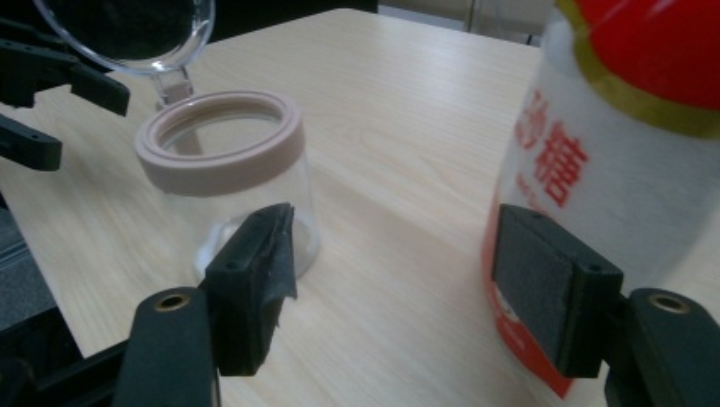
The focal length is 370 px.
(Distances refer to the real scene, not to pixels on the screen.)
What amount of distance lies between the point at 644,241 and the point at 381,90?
1.079 ft

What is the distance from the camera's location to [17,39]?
266mm

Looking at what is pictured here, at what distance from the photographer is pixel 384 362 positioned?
0.180m

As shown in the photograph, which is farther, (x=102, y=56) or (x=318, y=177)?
(x=318, y=177)

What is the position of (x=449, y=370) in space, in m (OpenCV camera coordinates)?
(0.043, 0.079, 0.174)

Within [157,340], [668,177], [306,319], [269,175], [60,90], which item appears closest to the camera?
[157,340]

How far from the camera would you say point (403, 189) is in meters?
0.277

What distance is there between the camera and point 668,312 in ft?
0.199

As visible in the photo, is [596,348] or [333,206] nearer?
[596,348]

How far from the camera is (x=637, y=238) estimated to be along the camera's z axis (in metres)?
0.113

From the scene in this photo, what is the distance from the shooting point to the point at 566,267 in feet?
0.230

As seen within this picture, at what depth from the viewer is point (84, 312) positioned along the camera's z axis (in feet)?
0.715

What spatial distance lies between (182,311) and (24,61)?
290 mm

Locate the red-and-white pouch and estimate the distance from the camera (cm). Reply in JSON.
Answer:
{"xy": [620, 170], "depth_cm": 10.8}

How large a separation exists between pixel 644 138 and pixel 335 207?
0.195 meters

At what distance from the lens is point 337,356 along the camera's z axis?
18.4 cm

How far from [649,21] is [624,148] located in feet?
0.108

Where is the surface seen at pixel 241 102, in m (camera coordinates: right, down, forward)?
(-0.064, -0.055, 0.202)
